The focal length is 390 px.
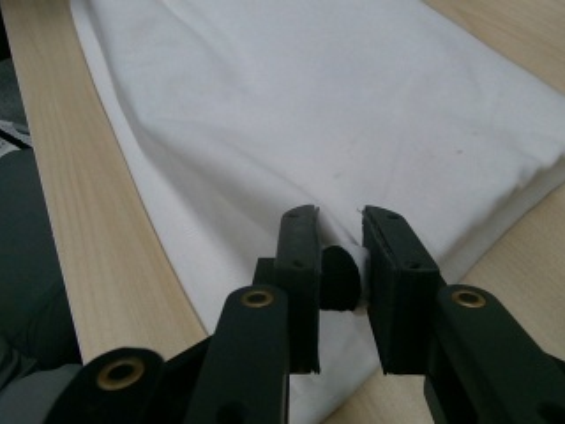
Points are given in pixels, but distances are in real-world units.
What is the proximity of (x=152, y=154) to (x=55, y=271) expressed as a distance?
0.697 feet

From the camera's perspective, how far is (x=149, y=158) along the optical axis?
0.628ft

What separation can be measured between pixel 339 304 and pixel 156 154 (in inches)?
5.29

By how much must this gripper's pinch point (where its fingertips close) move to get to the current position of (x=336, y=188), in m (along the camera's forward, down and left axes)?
(0.050, -0.017, -0.008)

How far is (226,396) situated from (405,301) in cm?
4.0

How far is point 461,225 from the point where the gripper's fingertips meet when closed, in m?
0.06

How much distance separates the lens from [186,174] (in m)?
0.18

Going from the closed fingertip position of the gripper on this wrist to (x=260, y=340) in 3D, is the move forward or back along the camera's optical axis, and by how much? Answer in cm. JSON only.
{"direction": "back", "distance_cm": 5.1}

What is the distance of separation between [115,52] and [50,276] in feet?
0.68

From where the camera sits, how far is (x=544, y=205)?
15.0 centimetres

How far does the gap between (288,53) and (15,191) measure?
0.30 m

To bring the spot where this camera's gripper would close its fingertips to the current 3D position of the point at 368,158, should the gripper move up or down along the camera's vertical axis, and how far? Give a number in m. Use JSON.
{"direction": "up", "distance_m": 0.031}

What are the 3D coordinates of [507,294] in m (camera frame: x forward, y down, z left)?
(0.134, 0.030, -0.082)

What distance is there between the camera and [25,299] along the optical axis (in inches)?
13.01

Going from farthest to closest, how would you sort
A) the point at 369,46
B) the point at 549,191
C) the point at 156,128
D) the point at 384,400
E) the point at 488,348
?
1. the point at 369,46
2. the point at 156,128
3. the point at 549,191
4. the point at 384,400
5. the point at 488,348

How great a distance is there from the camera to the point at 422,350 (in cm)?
7.7

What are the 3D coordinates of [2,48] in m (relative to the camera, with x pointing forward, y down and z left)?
(1.259, -0.519, 0.886)

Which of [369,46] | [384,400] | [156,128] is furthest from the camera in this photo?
[369,46]

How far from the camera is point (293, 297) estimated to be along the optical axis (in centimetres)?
7.5

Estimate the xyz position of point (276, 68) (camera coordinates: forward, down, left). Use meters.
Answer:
(0.216, -0.081, 0.003)

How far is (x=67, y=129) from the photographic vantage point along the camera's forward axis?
214mm

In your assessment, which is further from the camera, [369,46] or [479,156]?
[369,46]

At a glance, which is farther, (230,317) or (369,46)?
(369,46)

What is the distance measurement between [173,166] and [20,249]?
0.24m

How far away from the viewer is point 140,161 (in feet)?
0.63

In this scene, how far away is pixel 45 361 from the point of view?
332 mm

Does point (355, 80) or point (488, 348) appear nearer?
point (488, 348)
